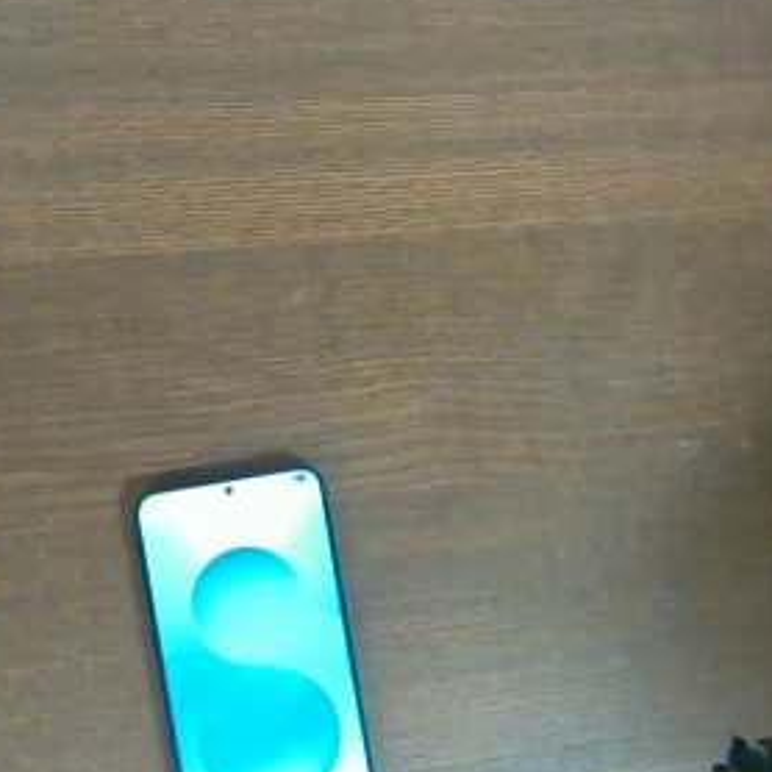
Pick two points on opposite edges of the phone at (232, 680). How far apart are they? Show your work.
Physical size ≈ 7.3 cm
Endpoints: (165, 692), (352, 660)
Size in the image = √((352 − 165)² + (692 − 660)²) = 190 px
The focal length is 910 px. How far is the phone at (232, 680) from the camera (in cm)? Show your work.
Depth = focal length × physical size ÷ size in the image = 910 × 7.3 ÷ 190 = 35.0 cm
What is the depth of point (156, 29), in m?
0.369
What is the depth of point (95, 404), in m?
0.357
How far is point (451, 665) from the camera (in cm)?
37.3
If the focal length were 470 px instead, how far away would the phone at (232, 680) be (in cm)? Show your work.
Depth = focal length × physical size ÷ size in the image = 470 × 7.3 ÷ 190 = 18.1 cm
